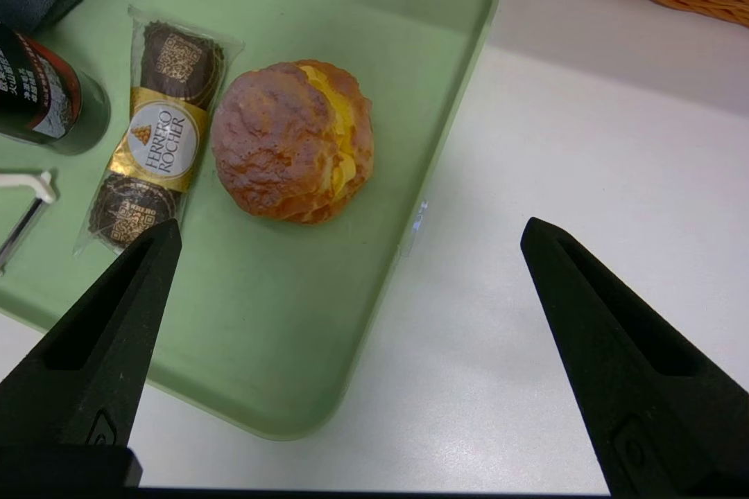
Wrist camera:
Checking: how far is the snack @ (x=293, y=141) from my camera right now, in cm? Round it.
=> 18 centimetres
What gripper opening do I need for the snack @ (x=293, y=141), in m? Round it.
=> 0.07 metres
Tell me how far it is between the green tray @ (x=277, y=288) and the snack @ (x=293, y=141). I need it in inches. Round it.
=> 3 inches
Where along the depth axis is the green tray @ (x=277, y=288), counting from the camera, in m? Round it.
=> 0.24 metres
